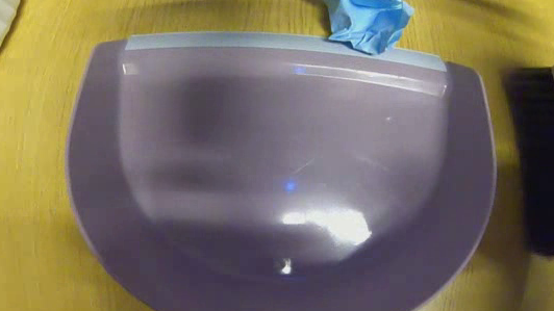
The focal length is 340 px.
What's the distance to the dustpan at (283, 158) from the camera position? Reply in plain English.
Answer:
Its depth is about 18.4 cm.
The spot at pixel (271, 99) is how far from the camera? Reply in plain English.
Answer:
18.6 cm from the camera.
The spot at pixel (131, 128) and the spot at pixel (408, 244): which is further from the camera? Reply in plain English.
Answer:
Probably the spot at pixel (131, 128).
